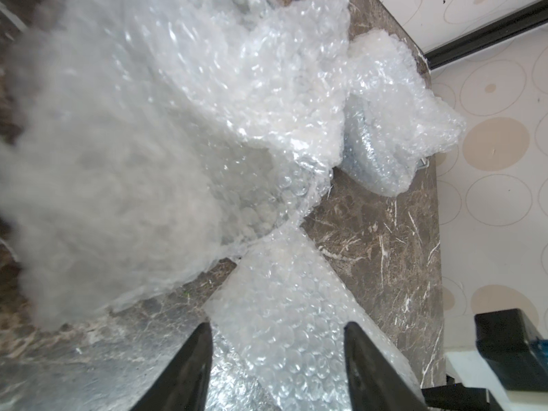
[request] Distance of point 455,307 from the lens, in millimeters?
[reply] That's 551 millimeters.
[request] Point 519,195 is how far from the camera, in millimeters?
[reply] It's 465 millimeters away.
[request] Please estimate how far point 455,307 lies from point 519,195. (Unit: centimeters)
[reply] About 27.1 centimeters apart.
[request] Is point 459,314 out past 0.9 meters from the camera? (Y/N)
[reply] N
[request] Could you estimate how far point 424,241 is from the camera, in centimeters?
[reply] Approximately 44.6 centimeters.
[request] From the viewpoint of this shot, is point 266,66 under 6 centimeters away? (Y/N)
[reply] N
